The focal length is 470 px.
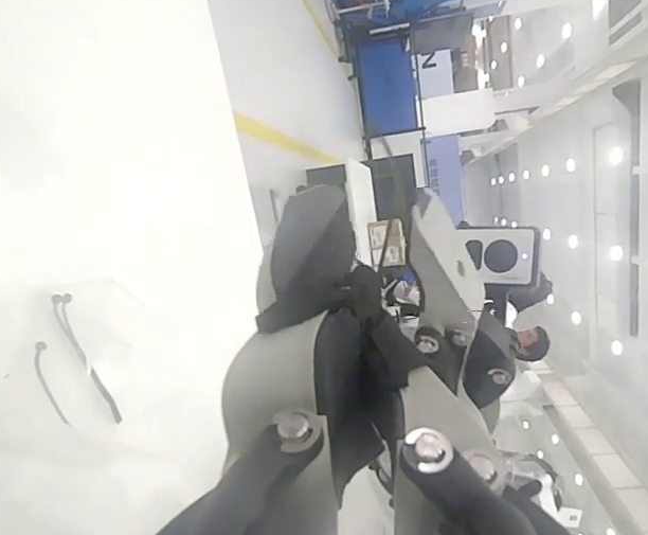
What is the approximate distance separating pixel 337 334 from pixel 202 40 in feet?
1.894

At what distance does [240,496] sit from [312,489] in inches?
0.57

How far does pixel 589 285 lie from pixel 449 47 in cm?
352.7

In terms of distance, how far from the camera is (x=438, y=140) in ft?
21.422

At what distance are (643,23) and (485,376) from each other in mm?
6723

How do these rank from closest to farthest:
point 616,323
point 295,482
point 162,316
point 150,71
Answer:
1. point 295,482
2. point 162,316
3. point 150,71
4. point 616,323

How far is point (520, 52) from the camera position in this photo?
6588mm

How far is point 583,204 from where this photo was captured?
6273 millimetres

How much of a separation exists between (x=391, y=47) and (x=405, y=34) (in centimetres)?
20.2

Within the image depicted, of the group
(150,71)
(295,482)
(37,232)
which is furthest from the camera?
(150,71)

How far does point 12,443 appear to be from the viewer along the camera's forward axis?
25.6 centimetres

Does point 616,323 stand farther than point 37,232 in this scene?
Yes

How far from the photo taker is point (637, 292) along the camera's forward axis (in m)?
5.307

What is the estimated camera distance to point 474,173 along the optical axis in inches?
280.52

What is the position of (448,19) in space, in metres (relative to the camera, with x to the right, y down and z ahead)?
(1.496, -2.766, 5.718)

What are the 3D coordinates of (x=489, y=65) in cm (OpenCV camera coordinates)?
(231.2, -265.6, 659.0)

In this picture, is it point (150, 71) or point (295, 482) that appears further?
point (150, 71)

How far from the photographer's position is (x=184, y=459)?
0.403 metres

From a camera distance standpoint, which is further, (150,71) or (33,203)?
(150,71)

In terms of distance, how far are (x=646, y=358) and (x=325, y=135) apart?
4426mm

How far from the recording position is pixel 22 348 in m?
0.277

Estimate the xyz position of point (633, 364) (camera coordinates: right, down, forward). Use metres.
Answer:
(3.798, 1.207, 5.240)

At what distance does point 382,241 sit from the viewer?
95.93 inches
